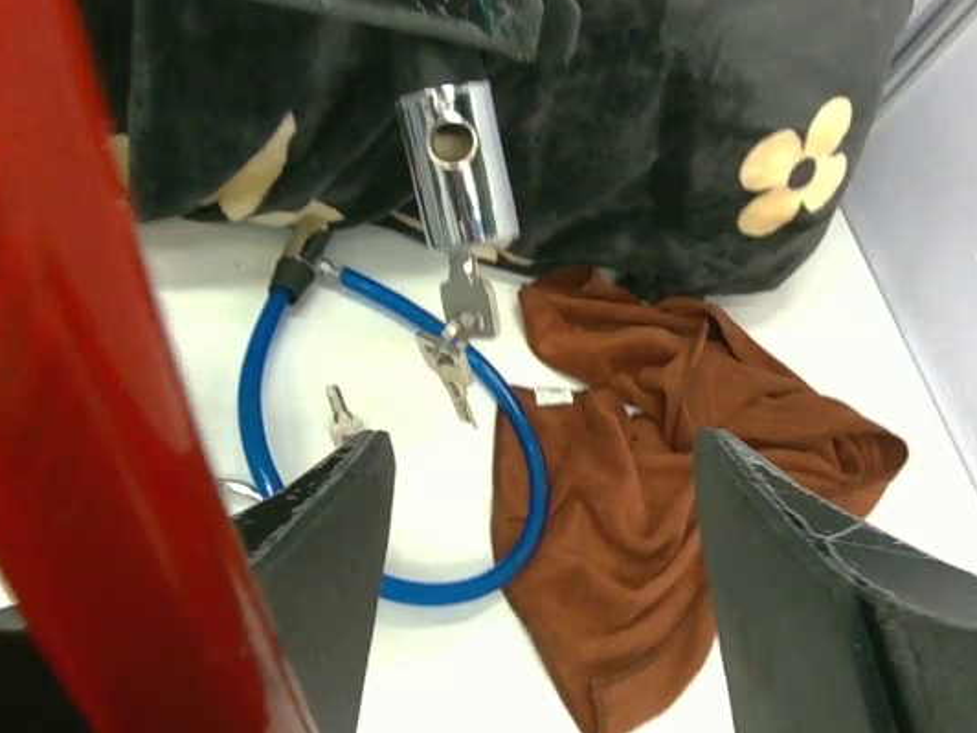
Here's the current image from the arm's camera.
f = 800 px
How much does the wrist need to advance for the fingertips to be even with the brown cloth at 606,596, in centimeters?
Approx. 9.7 cm.
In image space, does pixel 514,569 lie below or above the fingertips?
Below.
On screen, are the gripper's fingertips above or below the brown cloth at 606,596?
Above.
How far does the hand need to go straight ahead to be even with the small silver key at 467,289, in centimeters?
Approx. 6.9 cm.
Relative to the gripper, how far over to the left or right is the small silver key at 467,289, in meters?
0.022 m left.
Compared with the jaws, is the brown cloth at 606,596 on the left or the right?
Right.
